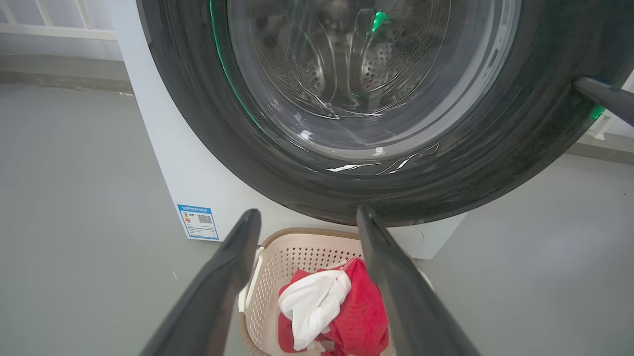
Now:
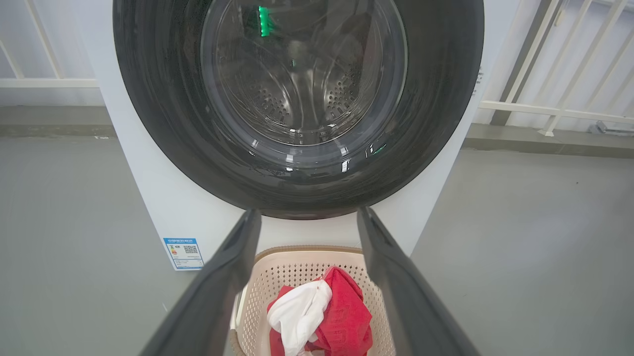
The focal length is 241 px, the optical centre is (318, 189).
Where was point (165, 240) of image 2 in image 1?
[179, 207]
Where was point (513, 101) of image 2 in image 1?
hidden
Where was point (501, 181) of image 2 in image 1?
[541, 183]
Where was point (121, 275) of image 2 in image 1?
[134, 237]
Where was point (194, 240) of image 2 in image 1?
[209, 210]
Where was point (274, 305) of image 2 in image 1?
[287, 289]
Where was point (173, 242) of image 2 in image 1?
[187, 209]
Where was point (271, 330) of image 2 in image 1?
[281, 314]
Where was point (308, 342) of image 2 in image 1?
[320, 334]
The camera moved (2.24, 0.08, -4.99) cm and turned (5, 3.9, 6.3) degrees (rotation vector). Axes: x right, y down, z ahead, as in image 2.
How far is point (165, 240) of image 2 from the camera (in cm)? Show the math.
In image 1: (179, 207)
Lens distortion: small
Without the rotation = (179, 207) rotated by (-5, -3.9, -6.3) degrees = (158, 247)
Parallax in x = 158 - 165 = -7 px, too small to triangulate
Depth by eye ≈ 51.3 cm
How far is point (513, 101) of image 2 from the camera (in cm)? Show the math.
In image 1: hidden, so can't triangulate
Depth by eye ≈ 132.8 cm
